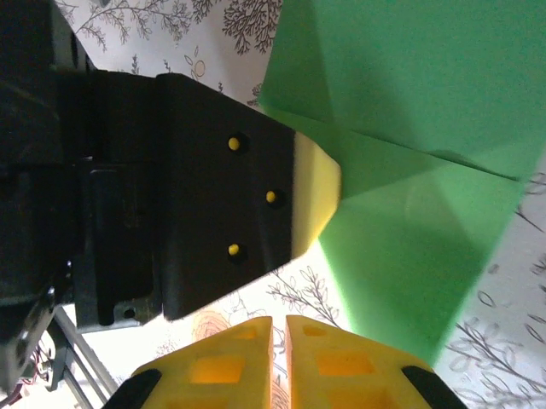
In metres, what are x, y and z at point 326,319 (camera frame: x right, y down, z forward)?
(0.020, 0.046, 0.134)

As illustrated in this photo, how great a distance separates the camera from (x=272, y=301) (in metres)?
0.150

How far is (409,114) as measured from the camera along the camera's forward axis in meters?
0.106

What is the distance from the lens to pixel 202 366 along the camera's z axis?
70mm

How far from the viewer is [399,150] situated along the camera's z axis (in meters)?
0.109

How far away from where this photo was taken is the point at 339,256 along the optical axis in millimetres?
127

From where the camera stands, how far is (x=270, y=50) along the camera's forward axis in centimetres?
13.4

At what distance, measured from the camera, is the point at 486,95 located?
3.66 inches

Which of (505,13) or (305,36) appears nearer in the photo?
(505,13)

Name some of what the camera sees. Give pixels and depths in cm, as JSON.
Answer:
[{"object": "paper", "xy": [409, 170], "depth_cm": 10.8}]

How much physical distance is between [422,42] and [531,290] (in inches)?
3.12

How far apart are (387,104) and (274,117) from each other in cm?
4.7

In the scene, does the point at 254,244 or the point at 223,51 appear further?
the point at 223,51

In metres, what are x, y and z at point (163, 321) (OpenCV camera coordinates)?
(-0.069, 0.073, 0.205)

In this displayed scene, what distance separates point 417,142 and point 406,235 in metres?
0.031

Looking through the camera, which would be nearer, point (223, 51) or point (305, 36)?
point (305, 36)

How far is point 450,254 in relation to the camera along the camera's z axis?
0.340ft

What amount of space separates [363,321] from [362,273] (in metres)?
0.019
